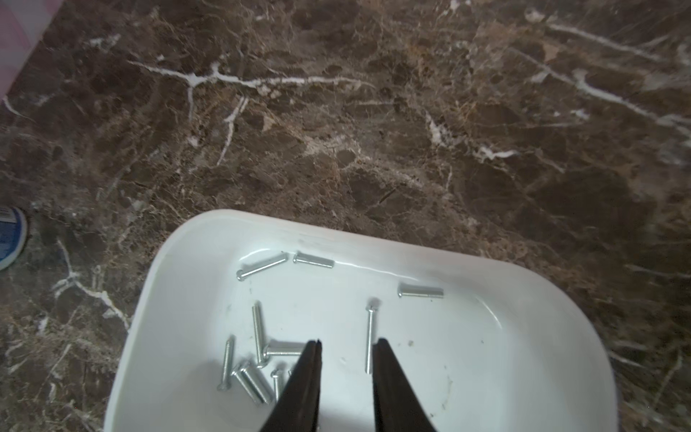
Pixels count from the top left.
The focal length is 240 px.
How far off is the spot at [203, 205] from whoever took this picture?
a: 232 millimeters
b: 1010 millimeters
c: 484 millimeters
a
Ranking the spot at [586, 368] and the spot at [350, 181] by distance from the camera, which comes out farther?
a: the spot at [586, 368]
b: the spot at [350, 181]
b
Which is the more faraway one, the spot at [315, 201] or the spot at [232, 221]?
a: the spot at [232, 221]
b: the spot at [315, 201]
b
Pick the farther one: the spot at [595, 291] or the spot at [195, 412].
a: the spot at [595, 291]
b: the spot at [195, 412]
b
Report the point-to-point distance between the spot at [232, 221] and the spot at [203, 205].
a: 93 millimeters
b: 57 millimeters
c: 34 millimeters
a
Distance of the spot at [586, 368] relative to the spot at [315, 201]?
a: 23 millimeters
b: 92 millimeters
c: 46 millimeters
d: 187 millimeters
d
